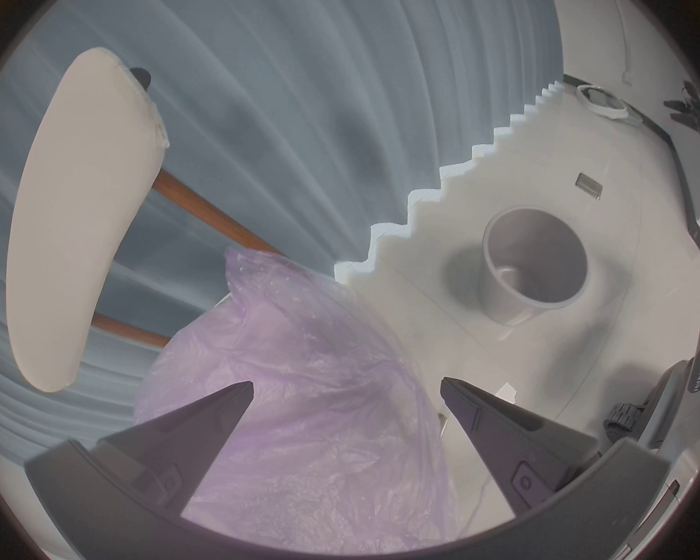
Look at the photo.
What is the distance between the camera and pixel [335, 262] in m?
0.68 m
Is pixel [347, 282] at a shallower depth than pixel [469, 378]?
No
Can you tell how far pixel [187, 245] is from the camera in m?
0.37 m
